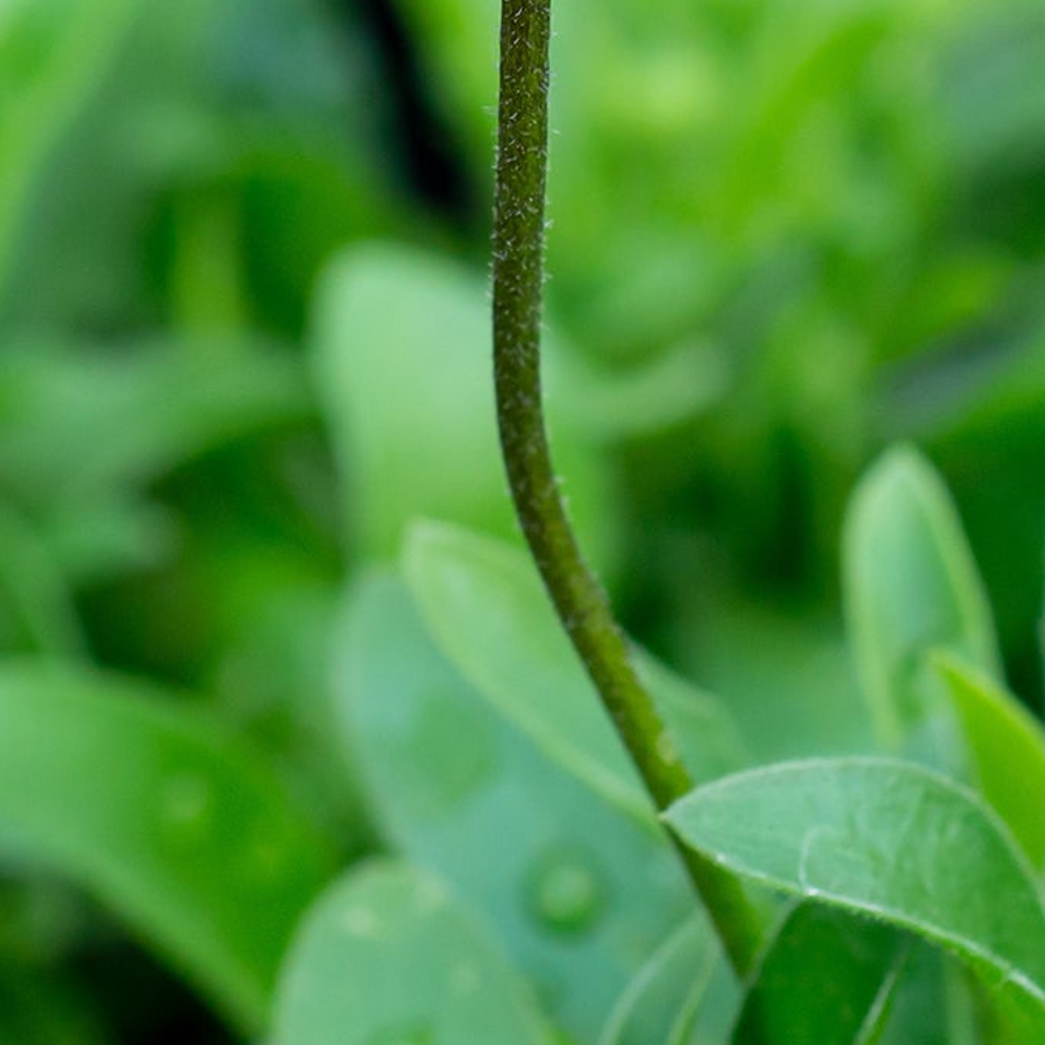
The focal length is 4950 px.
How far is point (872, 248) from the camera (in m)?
0.33
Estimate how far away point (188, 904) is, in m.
0.27
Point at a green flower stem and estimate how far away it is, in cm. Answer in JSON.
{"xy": [522, 355], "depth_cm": 19.7}
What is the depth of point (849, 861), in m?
0.21
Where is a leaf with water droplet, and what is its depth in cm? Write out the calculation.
Pixel: (499, 816)
Opposite edges: (342, 606), (630, 979)
Size in the image = √((630 - 342)² + (979 - 606)²) = 471 px
Actual size ≈ 2.4 cm
Distance = focal length · actual size / size in the image = 4950 · 2.4 / 471 = 25.2 cm
